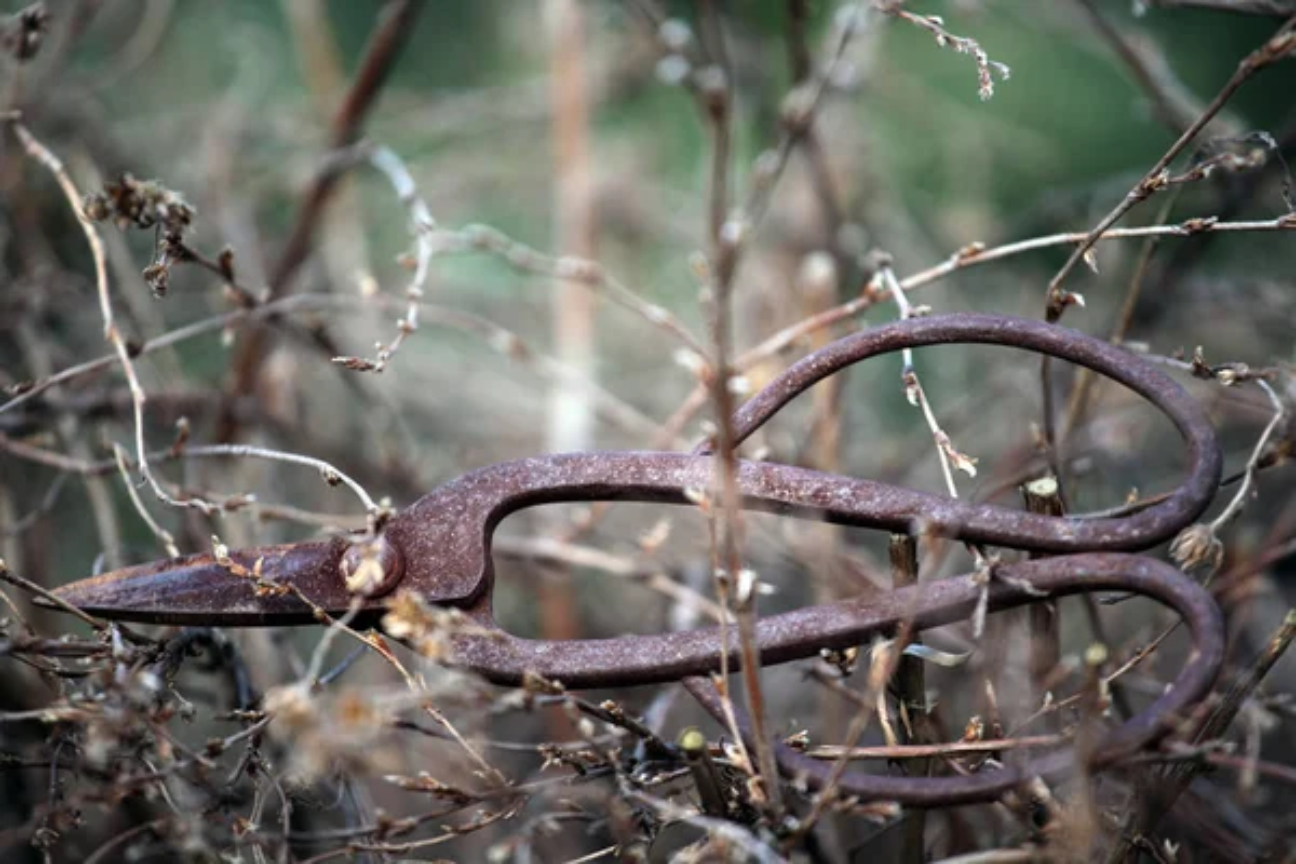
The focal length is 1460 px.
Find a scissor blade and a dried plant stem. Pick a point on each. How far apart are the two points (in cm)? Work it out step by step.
Scissor blade: pixel (221, 588), depth ≈ 26.6 cm
Dried plant stem: pixel (1169, 156), depth ≈ 25.9 cm
Offset across the image ≈ 18.7 cm
Depth offset = 26.6 - 25.9 = 0.7 cm
Straight-line distance = sqrt(offset across the image^2 + depth offset^2) = sqrt(18.7^2 + 0.7^2) = 18.7 cm
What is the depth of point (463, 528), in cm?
27.1
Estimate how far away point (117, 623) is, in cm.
27.3
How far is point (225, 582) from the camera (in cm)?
26.7
